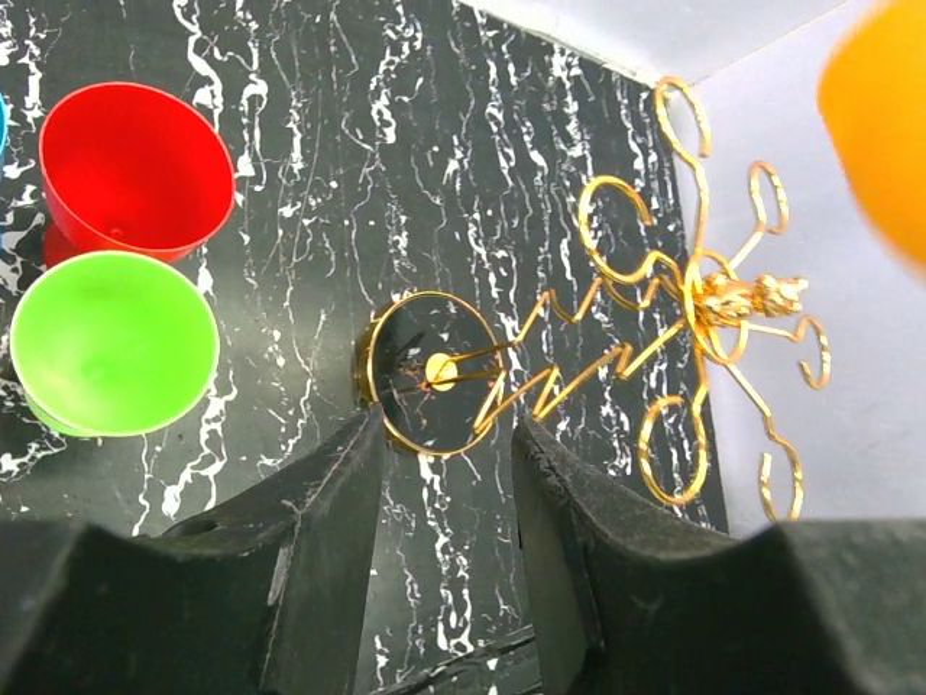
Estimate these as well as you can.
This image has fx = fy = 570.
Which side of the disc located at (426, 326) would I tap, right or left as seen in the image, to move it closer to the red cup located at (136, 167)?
Right

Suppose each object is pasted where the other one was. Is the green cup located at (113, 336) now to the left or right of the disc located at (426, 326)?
Right

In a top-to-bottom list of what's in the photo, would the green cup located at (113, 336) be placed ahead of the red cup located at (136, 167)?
No

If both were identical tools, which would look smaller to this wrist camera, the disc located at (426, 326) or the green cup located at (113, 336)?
The disc

